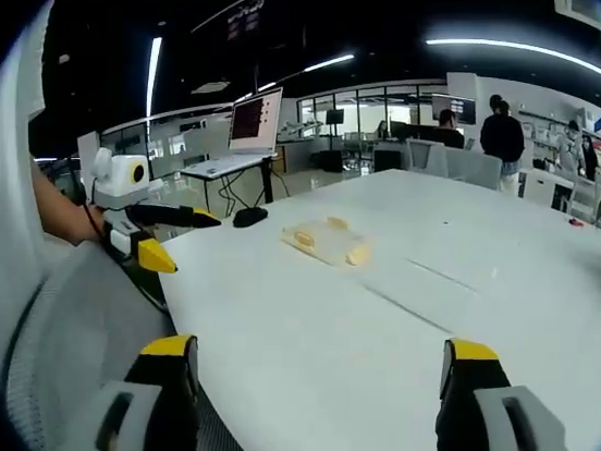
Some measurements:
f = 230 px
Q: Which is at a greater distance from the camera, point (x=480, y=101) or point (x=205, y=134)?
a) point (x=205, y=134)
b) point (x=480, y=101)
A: a)
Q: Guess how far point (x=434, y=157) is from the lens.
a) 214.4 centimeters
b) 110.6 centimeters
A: b)
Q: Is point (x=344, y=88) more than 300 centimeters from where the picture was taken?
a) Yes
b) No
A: a)
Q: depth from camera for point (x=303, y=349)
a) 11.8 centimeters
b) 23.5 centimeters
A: b)
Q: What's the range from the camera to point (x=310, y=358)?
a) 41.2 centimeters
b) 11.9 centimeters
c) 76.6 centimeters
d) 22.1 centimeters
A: d)
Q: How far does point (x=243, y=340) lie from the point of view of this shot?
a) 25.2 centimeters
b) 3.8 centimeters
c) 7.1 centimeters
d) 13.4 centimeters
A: a)
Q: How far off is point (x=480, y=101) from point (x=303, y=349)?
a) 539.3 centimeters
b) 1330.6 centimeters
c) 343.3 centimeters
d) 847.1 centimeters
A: a)
